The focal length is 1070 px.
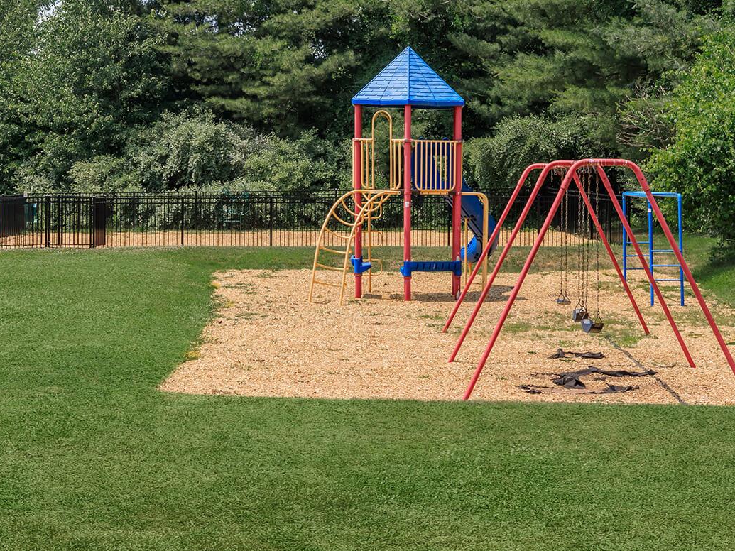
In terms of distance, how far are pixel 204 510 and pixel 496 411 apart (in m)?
3.59

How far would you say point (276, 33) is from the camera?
100ft

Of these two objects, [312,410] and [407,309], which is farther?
[407,309]

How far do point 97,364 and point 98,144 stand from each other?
2037 centimetres

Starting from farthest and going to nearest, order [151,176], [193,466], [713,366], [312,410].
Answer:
1. [151,176]
2. [713,366]
3. [312,410]
4. [193,466]

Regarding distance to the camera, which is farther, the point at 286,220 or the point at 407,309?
the point at 286,220

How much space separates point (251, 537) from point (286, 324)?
26.0ft

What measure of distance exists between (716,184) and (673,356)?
7374mm

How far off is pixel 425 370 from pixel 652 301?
21.3 ft

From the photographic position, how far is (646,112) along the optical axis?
24.2m

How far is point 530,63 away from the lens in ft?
91.5

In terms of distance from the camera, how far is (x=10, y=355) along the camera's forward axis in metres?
10.9

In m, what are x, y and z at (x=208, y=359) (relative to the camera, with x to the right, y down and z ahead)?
(-1.73, 0.90, 11.57)

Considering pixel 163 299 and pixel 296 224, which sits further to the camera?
pixel 296 224

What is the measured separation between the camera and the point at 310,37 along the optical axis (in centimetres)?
3059

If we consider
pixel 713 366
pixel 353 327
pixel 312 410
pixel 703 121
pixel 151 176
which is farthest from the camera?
pixel 151 176

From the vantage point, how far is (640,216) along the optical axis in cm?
2369

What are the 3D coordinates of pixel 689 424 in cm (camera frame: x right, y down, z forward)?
(259, 119, 927)

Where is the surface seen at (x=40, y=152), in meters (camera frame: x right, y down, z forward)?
(-9.69, -3.64, 30.85)

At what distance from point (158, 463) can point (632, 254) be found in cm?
1542

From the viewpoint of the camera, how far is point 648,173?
21193 millimetres

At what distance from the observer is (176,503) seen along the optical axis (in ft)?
22.4

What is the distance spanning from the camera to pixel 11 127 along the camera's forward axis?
100 ft
